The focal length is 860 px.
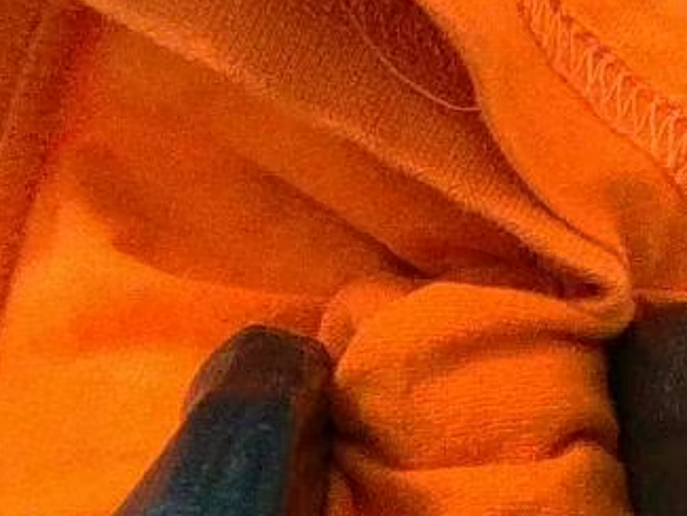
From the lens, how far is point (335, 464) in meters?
0.086

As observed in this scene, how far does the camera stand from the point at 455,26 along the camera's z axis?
7.6 centimetres

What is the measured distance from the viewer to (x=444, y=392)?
82mm

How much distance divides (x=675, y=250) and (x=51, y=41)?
0.075 m

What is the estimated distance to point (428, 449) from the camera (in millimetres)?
80

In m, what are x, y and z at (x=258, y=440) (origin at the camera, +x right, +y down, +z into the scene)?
(-0.007, 0.015, 0.070)

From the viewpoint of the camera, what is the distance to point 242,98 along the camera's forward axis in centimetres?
9.9

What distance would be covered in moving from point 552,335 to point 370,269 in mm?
26

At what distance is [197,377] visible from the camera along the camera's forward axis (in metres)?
0.087

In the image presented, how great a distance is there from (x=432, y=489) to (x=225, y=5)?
0.162 feet

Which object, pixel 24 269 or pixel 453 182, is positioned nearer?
pixel 453 182

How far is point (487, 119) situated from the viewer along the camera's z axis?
0.080 metres

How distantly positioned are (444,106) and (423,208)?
0.014 metres

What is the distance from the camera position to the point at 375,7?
82 millimetres

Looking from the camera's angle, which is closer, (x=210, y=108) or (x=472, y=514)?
(x=472, y=514)

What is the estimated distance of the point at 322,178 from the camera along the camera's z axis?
0.100 m

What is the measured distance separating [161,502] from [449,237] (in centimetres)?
4.4

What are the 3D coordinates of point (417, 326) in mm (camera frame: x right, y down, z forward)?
(7, 7, 83)

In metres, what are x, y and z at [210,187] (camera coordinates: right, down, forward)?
(-0.016, -0.009, 0.109)

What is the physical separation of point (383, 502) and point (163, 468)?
0.070ft
